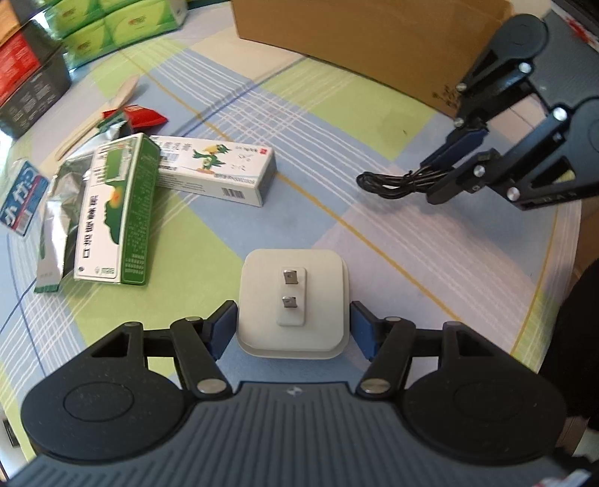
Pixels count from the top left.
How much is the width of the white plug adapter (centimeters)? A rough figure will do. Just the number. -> 6
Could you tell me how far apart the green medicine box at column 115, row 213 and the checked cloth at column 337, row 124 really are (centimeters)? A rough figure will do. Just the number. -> 20
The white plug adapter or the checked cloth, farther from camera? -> checked cloth
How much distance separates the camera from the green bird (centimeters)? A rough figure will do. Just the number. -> 20
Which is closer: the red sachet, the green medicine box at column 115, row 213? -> green medicine box
